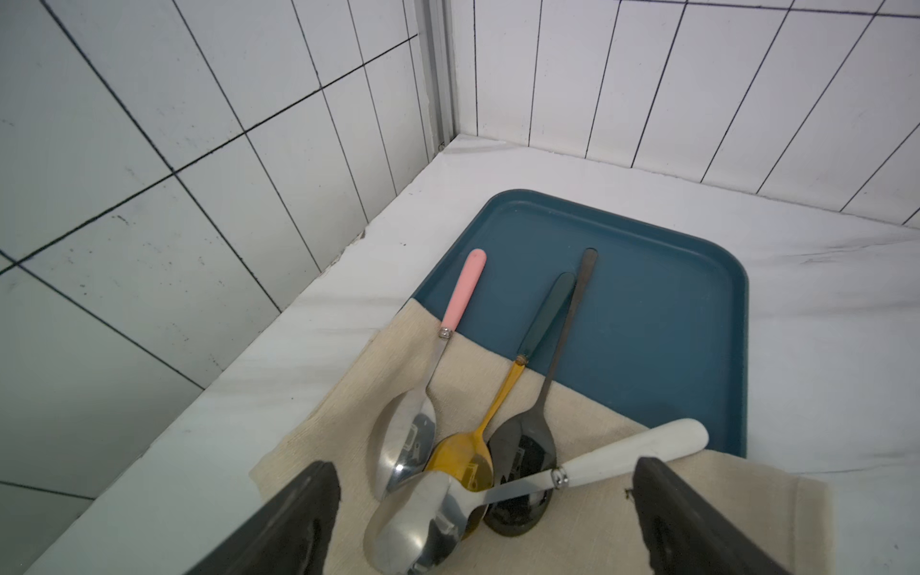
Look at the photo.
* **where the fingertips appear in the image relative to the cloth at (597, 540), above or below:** Above.
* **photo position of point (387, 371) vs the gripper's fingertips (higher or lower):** Higher.
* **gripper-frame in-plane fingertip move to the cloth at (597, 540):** Right 6 centimetres; down 9 centimetres.
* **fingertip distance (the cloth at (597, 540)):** 11 centimetres.
